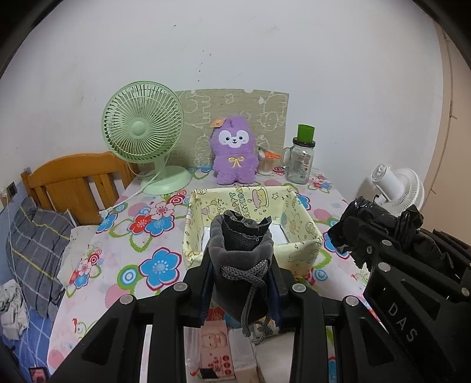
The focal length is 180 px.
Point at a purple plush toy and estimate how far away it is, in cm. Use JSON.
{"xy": [232, 140], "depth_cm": 52.0}
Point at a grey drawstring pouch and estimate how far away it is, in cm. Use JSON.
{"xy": [241, 244], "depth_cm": 11.1}
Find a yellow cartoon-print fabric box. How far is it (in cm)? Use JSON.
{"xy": [257, 202], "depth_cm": 36.0}
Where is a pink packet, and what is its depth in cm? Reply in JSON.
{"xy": [216, 359], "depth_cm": 17.3}
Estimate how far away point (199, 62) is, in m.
0.440
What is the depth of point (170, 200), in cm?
48.1
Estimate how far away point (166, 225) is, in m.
0.400
